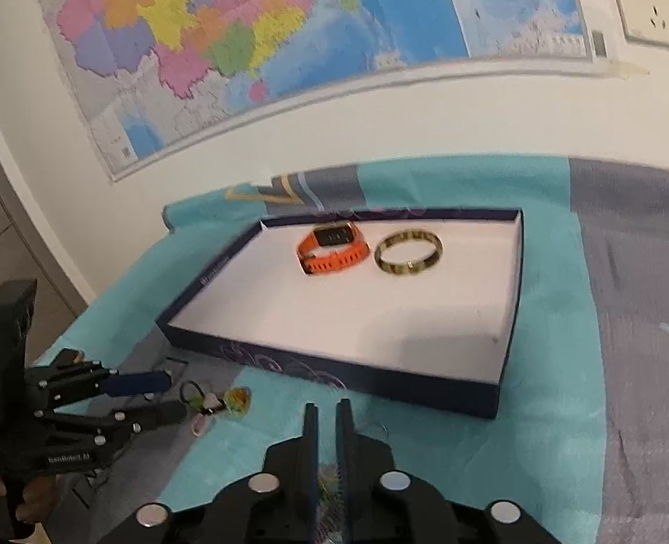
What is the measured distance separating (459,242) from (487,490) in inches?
8.71

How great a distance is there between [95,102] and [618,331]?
907 millimetres

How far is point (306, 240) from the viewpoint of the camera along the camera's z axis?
369 millimetres

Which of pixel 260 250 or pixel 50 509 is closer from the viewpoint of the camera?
pixel 50 509

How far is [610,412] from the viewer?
141 millimetres

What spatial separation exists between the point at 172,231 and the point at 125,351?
38.8 cm

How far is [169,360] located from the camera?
30.5 cm

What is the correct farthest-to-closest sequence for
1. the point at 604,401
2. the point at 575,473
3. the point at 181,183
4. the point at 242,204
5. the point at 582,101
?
the point at 181,183
the point at 242,204
the point at 582,101
the point at 604,401
the point at 575,473

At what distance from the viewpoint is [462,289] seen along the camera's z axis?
262 millimetres

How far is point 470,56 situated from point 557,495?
0.39m

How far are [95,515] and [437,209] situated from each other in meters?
0.39

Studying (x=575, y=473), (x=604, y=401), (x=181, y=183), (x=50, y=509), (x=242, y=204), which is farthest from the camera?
(x=181, y=183)

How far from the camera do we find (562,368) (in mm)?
178

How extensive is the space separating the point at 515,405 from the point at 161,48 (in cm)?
64.3

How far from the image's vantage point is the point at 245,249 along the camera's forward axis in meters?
0.41

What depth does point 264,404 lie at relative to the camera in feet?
0.75

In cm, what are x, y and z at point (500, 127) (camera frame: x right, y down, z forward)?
(18.2, -16.5, 34.2)

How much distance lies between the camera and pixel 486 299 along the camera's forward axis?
0.24m

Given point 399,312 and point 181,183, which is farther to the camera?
point 181,183

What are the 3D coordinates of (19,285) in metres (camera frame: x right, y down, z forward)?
(-0.194, -0.001, 0.157)

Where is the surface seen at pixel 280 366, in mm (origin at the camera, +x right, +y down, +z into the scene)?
(-38, 65, 239)

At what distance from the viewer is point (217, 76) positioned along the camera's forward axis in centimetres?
45.1

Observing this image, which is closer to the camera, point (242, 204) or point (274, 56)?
point (274, 56)
